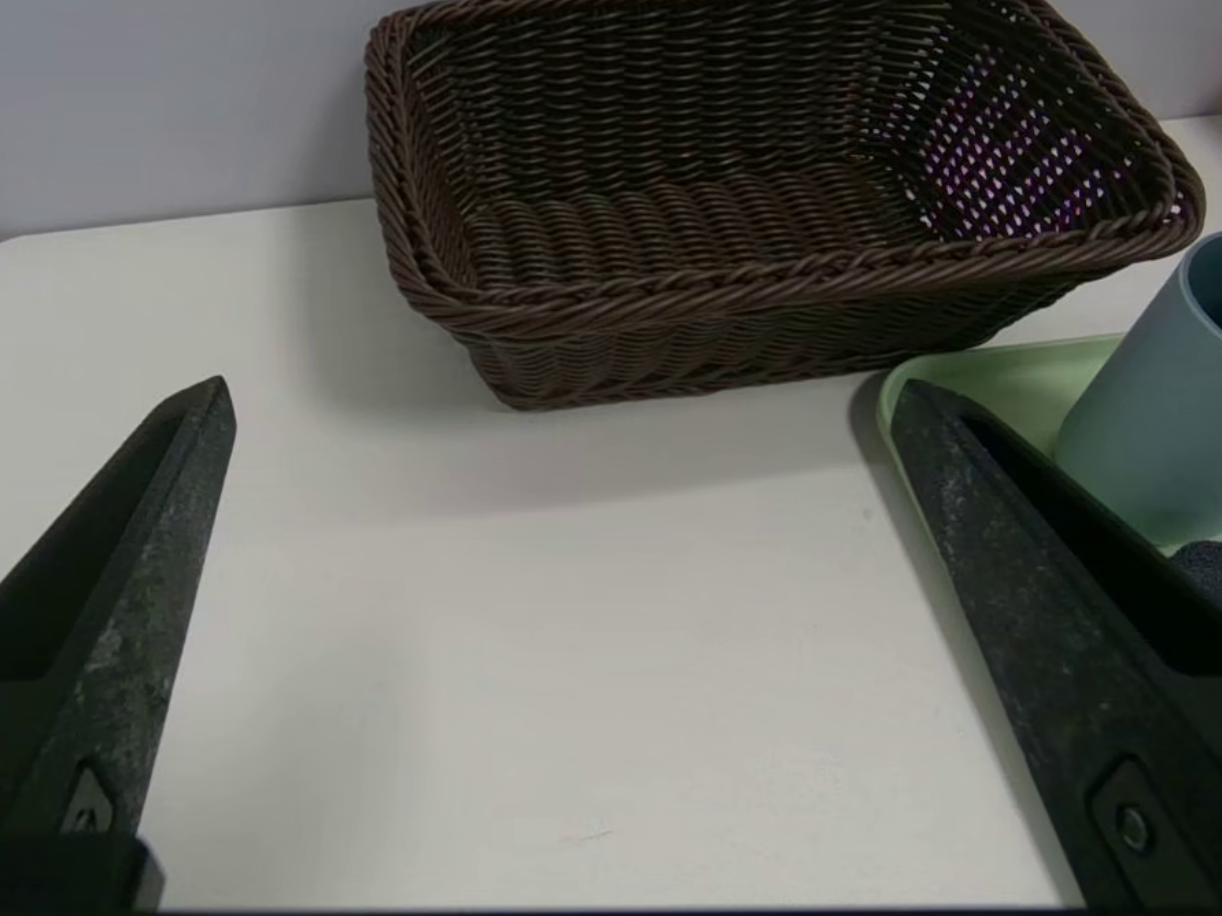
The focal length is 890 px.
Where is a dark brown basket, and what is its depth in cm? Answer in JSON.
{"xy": [781, 285], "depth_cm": 29.4}
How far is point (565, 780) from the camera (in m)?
0.296
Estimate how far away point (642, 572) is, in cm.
34.1
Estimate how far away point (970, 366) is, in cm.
38.2
